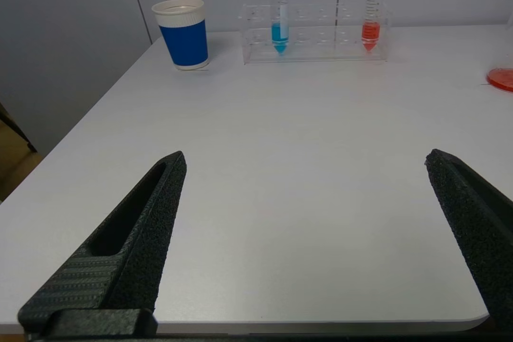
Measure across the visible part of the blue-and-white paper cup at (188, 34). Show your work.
Physical size: about 6.3 cm
Edges: (163, 36), (205, 33)
Size in pixels = sqrt((205 - 163)^2 + (36 - 33)^2) = 42 px
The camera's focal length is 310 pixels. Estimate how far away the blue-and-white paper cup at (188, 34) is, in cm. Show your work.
Depth = focal length * physical size / size in pixels = 310 * 6.3 / 42 = 46.5 cm
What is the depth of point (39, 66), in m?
0.728
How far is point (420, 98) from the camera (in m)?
0.416
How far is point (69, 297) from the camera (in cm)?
6.3
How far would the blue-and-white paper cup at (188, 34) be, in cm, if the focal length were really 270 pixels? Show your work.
Depth = focal length * physical size / size in pixels = 270 * 6.3 / 42 = 40.5 cm
